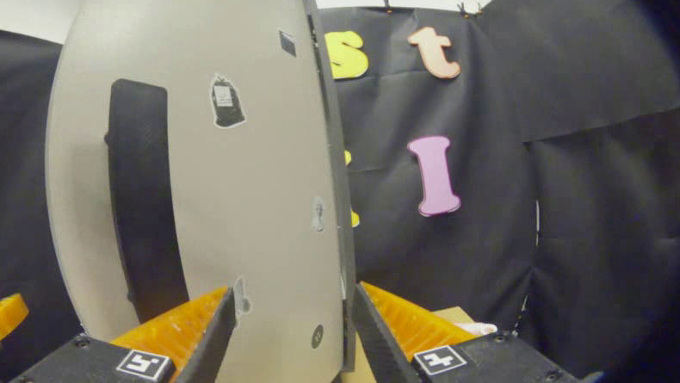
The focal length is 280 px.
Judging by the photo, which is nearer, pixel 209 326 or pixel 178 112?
pixel 209 326

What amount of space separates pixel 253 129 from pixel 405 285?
2.852 feet

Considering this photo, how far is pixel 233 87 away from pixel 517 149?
3.361 ft

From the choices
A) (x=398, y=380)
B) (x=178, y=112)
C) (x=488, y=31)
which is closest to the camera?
(x=398, y=380)

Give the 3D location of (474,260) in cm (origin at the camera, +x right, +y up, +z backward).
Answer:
(50.3, -28.1, -89.9)

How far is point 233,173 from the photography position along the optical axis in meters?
0.213

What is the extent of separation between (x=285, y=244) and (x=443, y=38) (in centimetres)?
110.0

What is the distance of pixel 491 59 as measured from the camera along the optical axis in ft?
2.908

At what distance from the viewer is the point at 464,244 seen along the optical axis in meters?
0.902

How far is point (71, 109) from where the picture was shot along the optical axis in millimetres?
85

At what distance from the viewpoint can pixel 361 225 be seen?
2.999ft

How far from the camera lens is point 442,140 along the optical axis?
0.901m

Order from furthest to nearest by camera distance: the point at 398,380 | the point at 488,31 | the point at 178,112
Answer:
the point at 488,31 > the point at 178,112 > the point at 398,380

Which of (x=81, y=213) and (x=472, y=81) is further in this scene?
(x=472, y=81)

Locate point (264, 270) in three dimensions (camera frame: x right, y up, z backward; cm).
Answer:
(-6.8, -8.6, -24.3)

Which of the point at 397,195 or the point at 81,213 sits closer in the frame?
the point at 81,213

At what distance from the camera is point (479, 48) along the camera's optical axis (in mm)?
890

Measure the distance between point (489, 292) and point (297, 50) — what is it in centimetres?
107.9

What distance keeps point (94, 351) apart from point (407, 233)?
926 millimetres

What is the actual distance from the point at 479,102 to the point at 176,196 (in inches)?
41.00

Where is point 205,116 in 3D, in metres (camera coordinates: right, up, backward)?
(-0.101, 0.066, -0.185)

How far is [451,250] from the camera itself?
90.7 centimetres

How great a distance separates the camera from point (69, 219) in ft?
0.285
